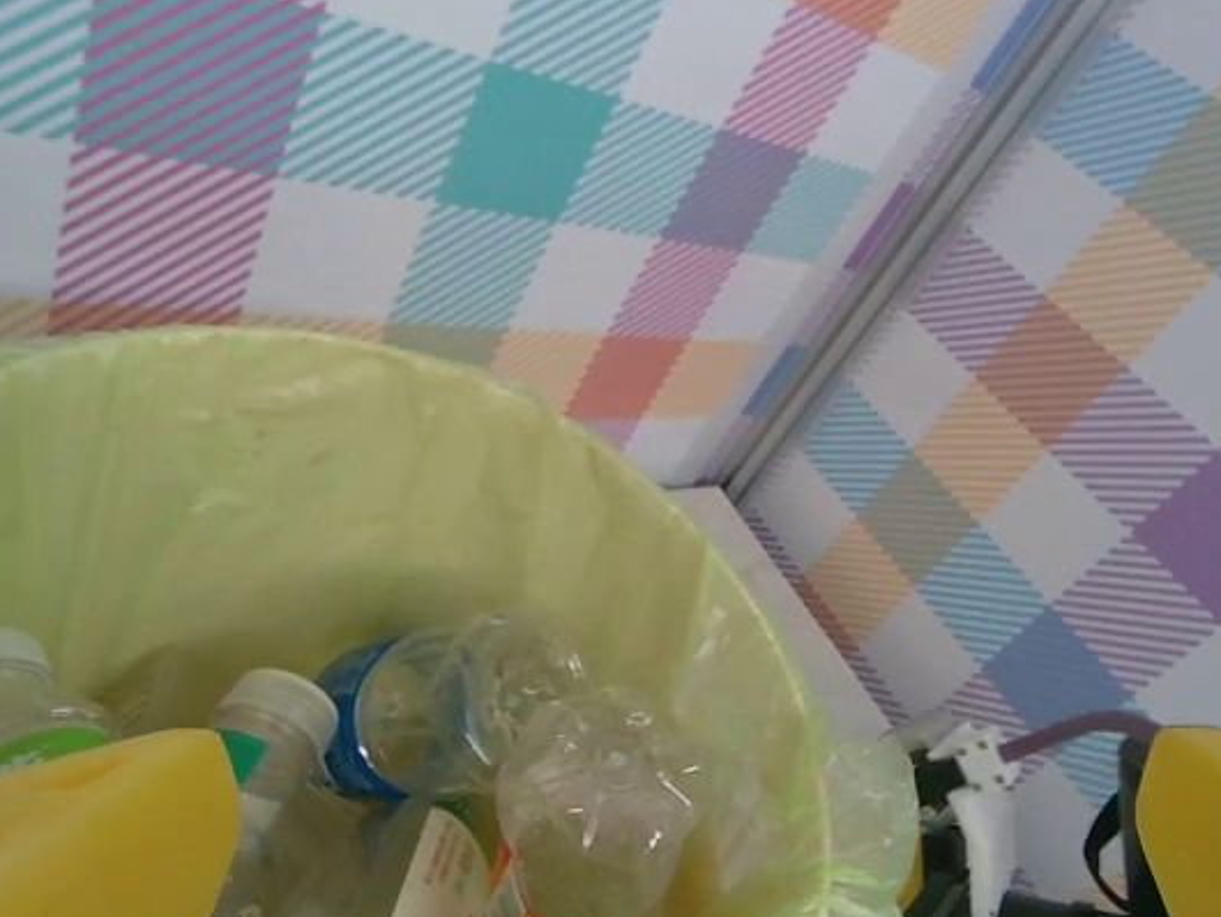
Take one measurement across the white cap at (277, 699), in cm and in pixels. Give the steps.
Physical size ≈ 3.8 cm
Endpoints: (239, 680), (336, 729)
Apparent size = sqrt((336 - 239)^2 + (729 - 680)^2) = 109 px
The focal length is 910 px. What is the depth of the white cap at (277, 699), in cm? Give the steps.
Distance = focal length * physical size / apparent size = 910 * 3.8 / 109 = 31.7 cm
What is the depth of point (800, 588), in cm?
90.2
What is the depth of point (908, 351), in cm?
80.6
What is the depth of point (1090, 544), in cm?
69.7
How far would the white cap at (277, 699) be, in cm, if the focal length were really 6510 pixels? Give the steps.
Distance = focal length * physical size / apparent size = 6510 * 3.8 / 109 = 227.0 cm
